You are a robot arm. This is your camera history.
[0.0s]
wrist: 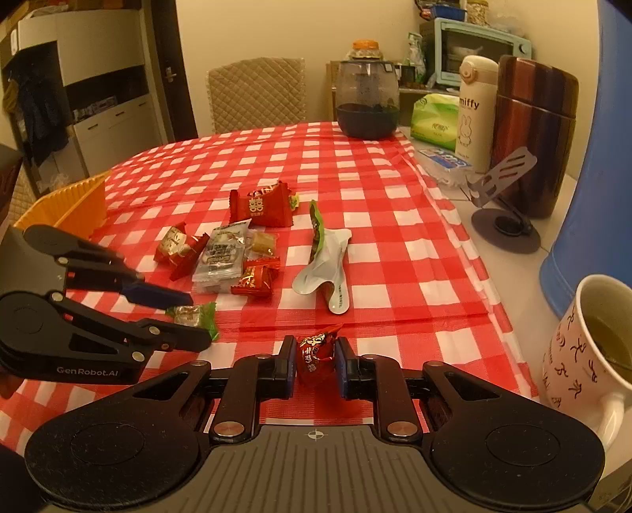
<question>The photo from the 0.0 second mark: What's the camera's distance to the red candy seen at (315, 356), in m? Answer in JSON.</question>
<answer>{"answer_m": 0.131}</answer>
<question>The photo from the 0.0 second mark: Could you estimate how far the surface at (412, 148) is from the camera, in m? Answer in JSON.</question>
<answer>{"answer_m": 0.466}</answer>
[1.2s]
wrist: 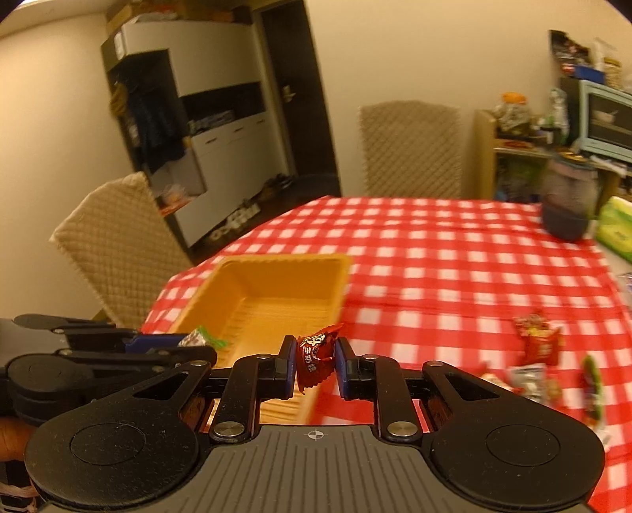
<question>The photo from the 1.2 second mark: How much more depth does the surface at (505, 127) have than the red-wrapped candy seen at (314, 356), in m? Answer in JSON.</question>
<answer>{"answer_m": 0.785}</answer>
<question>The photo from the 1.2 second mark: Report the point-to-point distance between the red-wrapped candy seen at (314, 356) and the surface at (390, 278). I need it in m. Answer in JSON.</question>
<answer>{"answer_m": 0.352}</answer>
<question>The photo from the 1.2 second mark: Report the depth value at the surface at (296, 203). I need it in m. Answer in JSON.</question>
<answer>{"answer_m": 2.803}</answer>
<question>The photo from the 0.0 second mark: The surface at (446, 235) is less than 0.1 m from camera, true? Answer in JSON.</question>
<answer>{"answer": false}</answer>
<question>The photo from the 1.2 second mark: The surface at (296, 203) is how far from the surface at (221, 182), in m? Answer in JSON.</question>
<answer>{"answer_m": 0.755}</answer>
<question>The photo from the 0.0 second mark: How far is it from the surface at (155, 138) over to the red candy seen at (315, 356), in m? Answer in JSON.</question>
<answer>{"answer_m": 3.495}</answer>
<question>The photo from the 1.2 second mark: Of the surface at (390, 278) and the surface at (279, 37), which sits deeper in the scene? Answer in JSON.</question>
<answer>{"answer": "surface at (279, 37)"}</answer>
